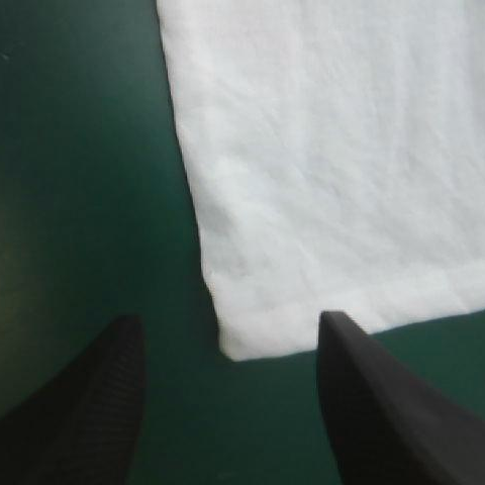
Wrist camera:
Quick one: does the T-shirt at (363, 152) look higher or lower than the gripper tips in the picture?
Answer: higher
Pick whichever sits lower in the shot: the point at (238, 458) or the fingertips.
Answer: the point at (238, 458)
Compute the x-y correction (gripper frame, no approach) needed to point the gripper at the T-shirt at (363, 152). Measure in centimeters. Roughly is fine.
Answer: right: 5 cm, then up: 3 cm
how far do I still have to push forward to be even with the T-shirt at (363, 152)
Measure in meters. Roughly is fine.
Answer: 0.09 m
